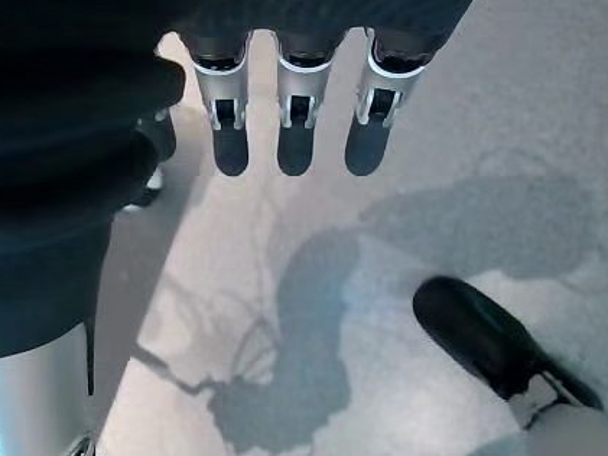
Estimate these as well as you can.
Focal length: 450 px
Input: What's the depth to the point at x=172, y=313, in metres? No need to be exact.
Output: roughly 0.66 metres
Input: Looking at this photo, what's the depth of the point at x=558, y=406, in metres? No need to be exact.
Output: roughly 0.36 metres
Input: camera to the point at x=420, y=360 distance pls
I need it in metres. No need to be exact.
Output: roughly 0.54 metres
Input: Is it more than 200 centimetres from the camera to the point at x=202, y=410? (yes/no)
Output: no
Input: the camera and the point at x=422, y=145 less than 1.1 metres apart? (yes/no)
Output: yes
